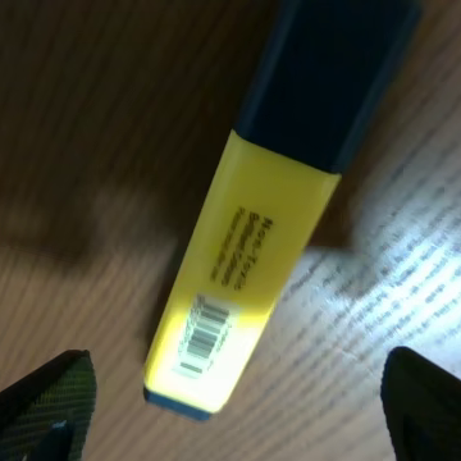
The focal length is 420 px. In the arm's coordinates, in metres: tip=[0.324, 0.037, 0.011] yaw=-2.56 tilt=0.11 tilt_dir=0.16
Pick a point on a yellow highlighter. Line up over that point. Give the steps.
Yellow highlighter: pixel (337, 42)
Where the gripper would land: (239, 351)
Offset right in the image: about 0.017 m
Offset up in the image: about 0.071 m
Image right, in the arm's axes = (cos(yaw), sin(yaw)) = (cos(-2.56), sin(-2.56)) = (-0.836, -0.549)
Image up, in the arm's axes = (-sin(yaw), cos(yaw)) = (0.549, -0.836)
Move = offset right * image right + offset up * image up = 0.017 * (-0.836, -0.549) + 0.071 * (0.549, -0.836) = (0.025, -0.069) m
New position = tip + move = (0.324, 0.037) + (0.025, -0.069) = (0.349, -0.032) m
Length of the move = sqrt(0.025^2 + (-0.069)^2) = 0.073 m
Lined up before moving (within 0.02 m)? 0.073 >= 0.02, so no
